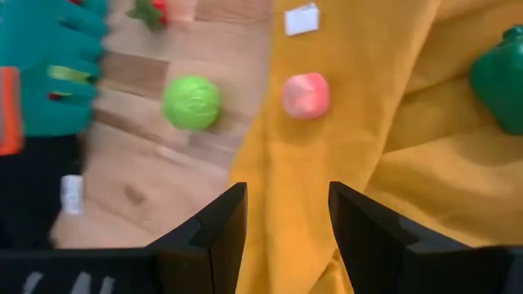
Q1. If the round light-green toy vegetable @ 192,103 were packed so it is in the same image column as the small pink toy fruit @ 306,95, would that mean pushing it left?
A1. No.

Q2. If this photo were converted to a disparity image with closer points shown lighter, which would be lighter, the dark green toy vegetable @ 501,77 or the round light-green toy vegetable @ 192,103?
A2. The dark green toy vegetable.

Q3. Keeping the dark green toy vegetable @ 501,77 visible while masking the round light-green toy vegetable @ 192,103, from which side of the image should a card slide in: left or right?
A3. Left.

Q4. If the dark green toy vegetable @ 501,77 were pushed to the right in the image, would it end up nearer the photo's centre?
A4. No.

